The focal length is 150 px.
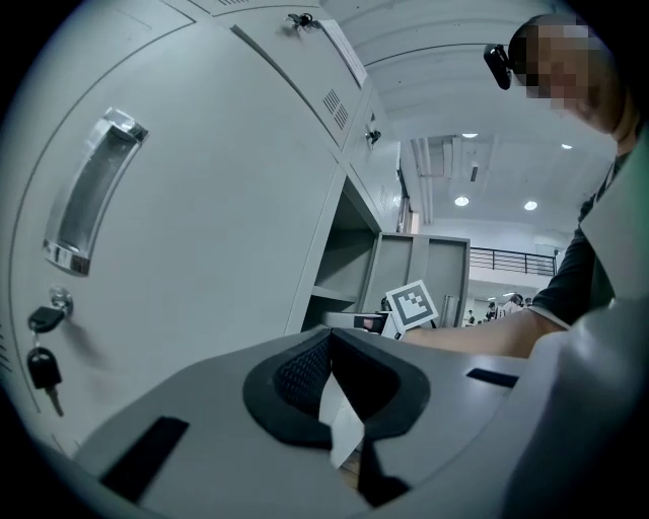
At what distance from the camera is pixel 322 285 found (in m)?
0.588

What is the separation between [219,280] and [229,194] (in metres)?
0.078

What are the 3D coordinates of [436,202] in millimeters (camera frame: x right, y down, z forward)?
(4567, -2287, 5283)

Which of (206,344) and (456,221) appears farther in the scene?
(456,221)

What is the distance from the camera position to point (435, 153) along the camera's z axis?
3.508m

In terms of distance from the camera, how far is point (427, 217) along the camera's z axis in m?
6.254

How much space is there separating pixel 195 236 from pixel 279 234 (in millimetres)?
87

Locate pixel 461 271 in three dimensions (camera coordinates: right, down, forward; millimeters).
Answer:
(354, 35, 319)

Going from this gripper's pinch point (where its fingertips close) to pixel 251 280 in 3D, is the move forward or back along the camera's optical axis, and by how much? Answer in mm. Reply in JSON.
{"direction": "forward", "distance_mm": 38}

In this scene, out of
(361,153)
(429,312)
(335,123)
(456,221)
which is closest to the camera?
(429,312)

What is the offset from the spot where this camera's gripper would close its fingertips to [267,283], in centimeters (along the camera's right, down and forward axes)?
(-7.3, -2.5, 5.4)

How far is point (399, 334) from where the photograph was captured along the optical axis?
0.671 ft

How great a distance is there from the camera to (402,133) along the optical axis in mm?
1137

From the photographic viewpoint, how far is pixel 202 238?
0.106 meters

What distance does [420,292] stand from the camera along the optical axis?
0.220 metres

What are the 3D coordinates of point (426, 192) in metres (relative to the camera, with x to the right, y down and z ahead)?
(3.822, -2.492, 4.922)

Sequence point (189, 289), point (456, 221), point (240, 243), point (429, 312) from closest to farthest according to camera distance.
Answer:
point (189, 289) → point (240, 243) → point (429, 312) → point (456, 221)

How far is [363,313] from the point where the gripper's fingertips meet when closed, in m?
0.151

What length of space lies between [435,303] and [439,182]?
625.2cm

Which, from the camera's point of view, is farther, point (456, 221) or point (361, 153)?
point (456, 221)

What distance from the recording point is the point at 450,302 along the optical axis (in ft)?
1.032

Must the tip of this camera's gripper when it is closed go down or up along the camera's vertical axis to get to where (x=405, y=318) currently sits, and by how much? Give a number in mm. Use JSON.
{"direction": "down", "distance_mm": 40}

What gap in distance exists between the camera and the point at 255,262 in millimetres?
149

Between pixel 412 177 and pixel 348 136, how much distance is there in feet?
17.875

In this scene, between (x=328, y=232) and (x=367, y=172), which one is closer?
(x=328, y=232)

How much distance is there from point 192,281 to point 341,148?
299mm

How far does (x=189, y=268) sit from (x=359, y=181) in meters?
0.334
